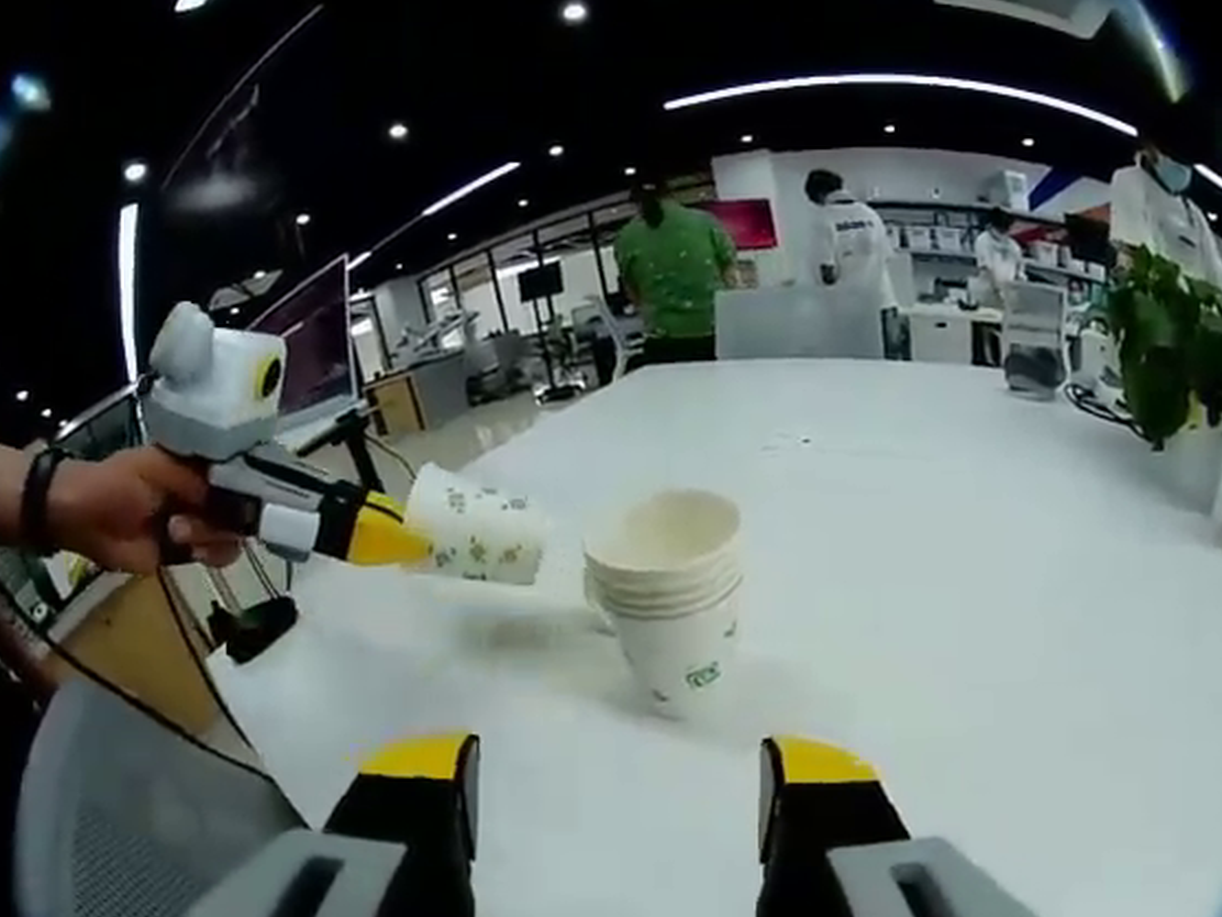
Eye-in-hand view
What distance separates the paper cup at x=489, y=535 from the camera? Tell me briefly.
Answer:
The paper cup at x=489, y=535 appears at a camera distance of 25.3 centimeters.
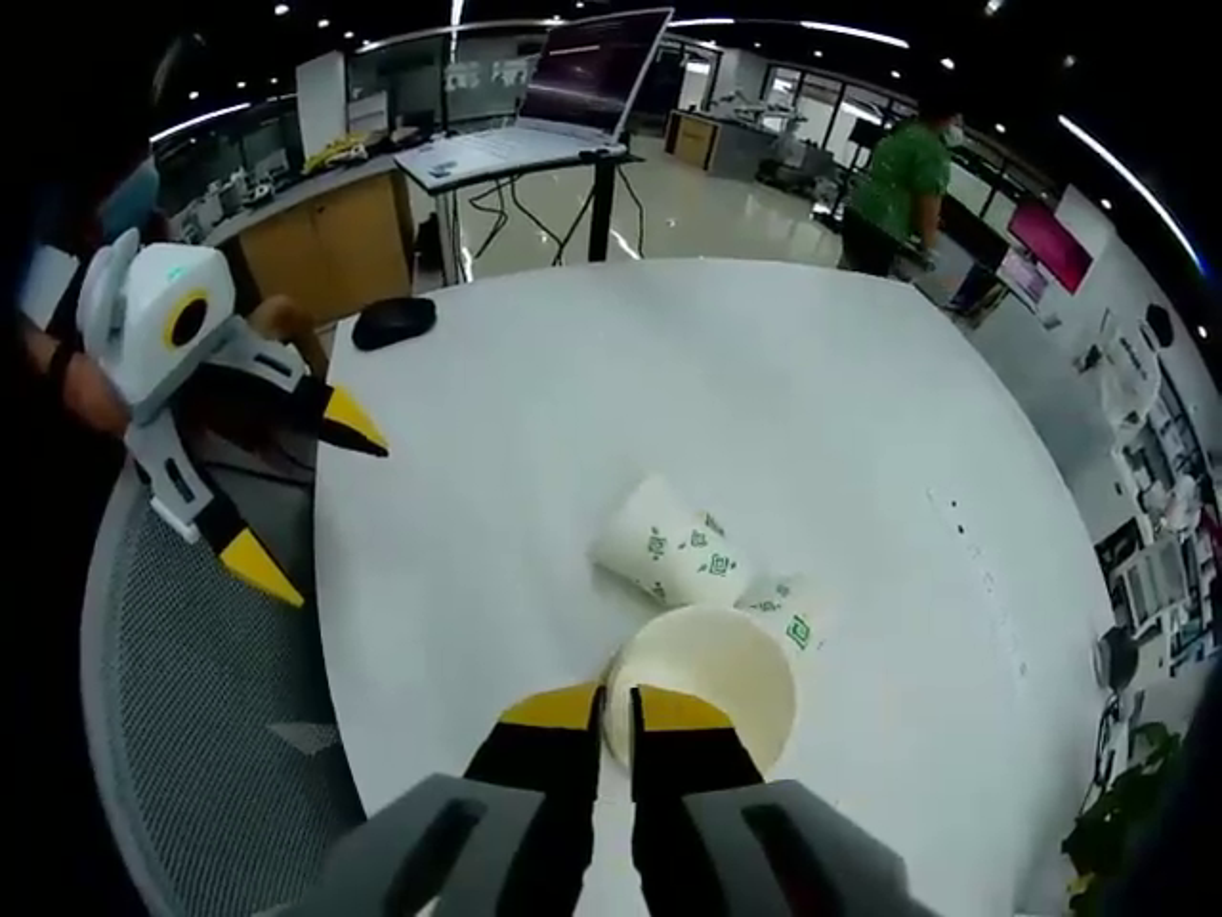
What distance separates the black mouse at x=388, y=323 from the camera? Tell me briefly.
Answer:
The black mouse at x=388, y=323 appears at a camera distance of 34.8 centimeters.
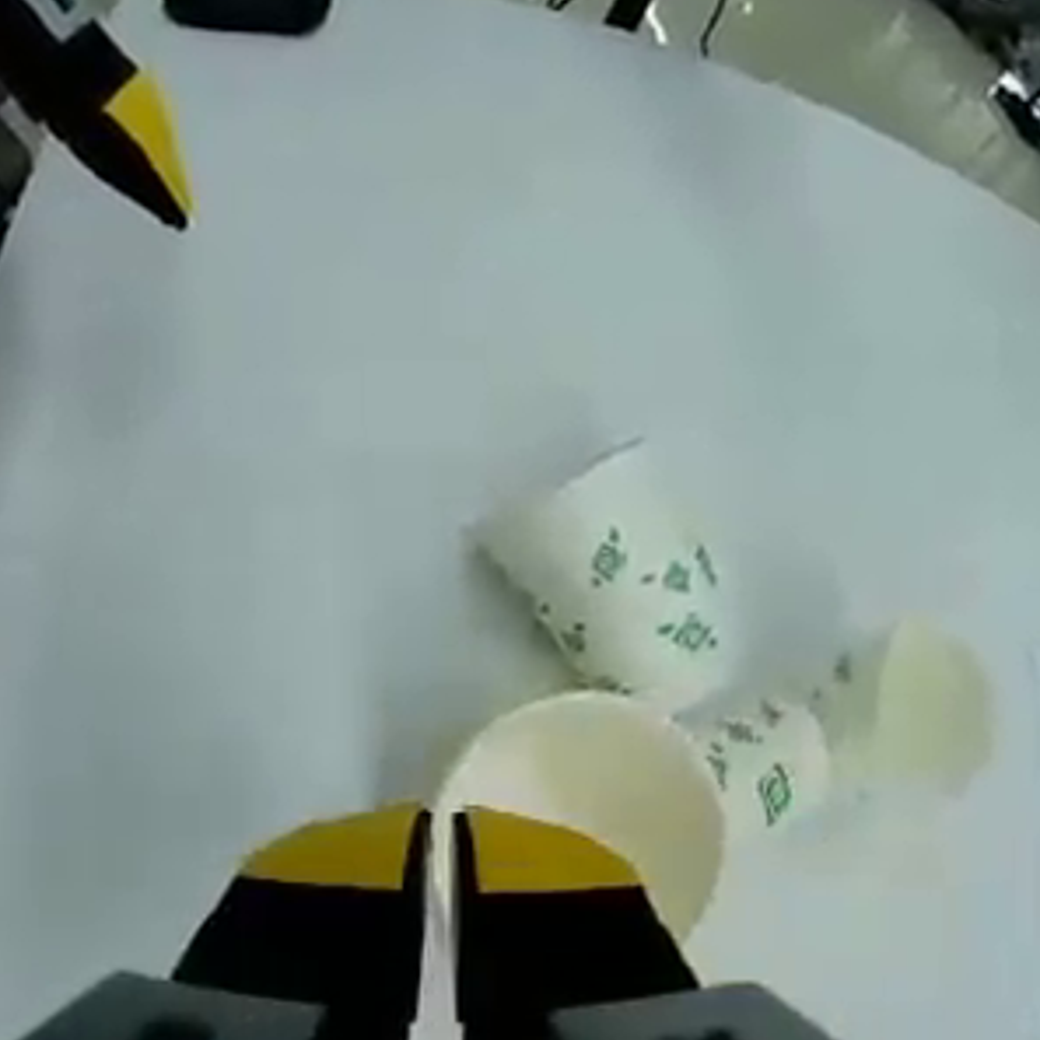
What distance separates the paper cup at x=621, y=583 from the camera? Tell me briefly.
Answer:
The paper cup at x=621, y=583 appears at a camera distance of 21.4 centimeters.
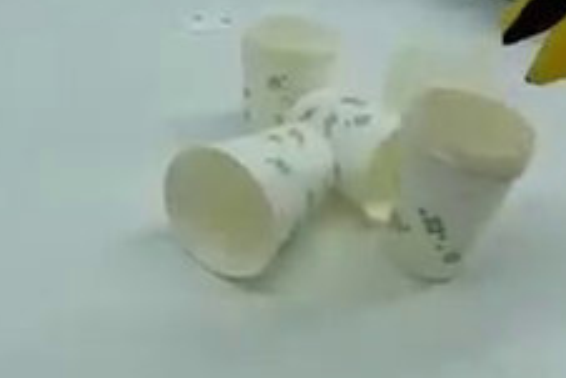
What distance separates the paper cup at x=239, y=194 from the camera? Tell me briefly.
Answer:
The paper cup at x=239, y=194 appears at a camera distance of 26.3 centimeters.
